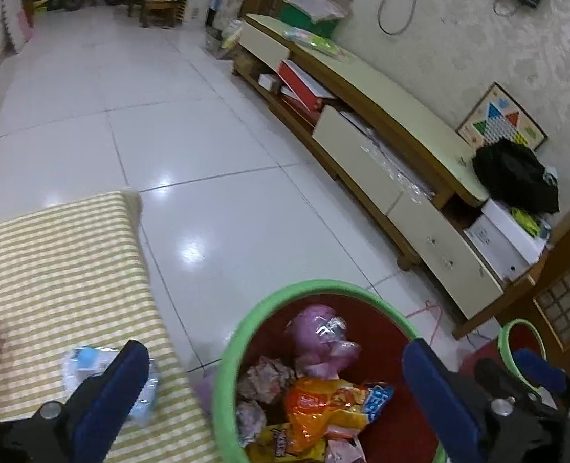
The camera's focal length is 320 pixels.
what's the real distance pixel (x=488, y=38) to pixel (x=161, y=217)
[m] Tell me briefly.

They're about 1.390m apart.

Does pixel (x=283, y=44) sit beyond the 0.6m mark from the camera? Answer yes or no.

Yes

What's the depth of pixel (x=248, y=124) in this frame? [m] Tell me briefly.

1.388m from the camera.

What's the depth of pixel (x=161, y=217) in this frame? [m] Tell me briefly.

It's 0.892m away.

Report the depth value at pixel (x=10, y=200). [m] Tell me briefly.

Looks like 0.735m.

